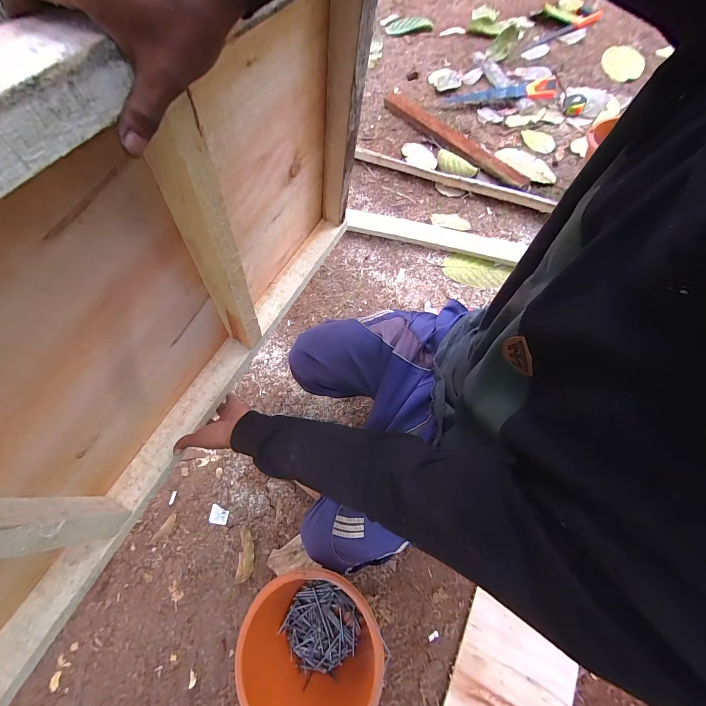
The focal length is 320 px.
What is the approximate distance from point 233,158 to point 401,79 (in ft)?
5.12

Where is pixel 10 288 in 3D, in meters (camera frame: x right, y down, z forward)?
(-0.278, -0.053, 0.256)

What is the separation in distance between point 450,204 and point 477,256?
0.826 feet

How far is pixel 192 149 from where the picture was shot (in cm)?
28.1

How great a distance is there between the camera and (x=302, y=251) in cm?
73.0

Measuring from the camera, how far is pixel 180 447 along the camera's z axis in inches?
20.58

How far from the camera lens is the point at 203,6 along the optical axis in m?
0.20

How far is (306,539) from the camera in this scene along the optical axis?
0.67 meters

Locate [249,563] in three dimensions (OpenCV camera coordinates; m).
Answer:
(-0.243, 0.496, 0.744)

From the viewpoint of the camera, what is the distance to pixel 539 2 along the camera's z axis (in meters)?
1.64

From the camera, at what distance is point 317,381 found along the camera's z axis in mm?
692

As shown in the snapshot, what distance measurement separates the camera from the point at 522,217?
3.514 ft

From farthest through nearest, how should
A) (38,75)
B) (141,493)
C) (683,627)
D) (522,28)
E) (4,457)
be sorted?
(522,28), (141,493), (4,457), (38,75), (683,627)

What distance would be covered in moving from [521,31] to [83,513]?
2.40 meters

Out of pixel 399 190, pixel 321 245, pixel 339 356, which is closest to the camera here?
pixel 339 356

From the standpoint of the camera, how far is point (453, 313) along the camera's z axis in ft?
2.00

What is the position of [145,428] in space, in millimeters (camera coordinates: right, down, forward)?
(-347, 126, 527)

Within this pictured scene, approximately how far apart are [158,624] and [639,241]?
41.46 inches

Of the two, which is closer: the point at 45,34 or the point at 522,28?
the point at 45,34

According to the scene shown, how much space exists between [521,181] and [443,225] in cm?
35.0

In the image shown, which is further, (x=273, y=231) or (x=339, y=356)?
(x=339, y=356)

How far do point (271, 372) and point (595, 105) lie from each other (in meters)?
1.67

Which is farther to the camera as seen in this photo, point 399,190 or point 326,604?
point 399,190
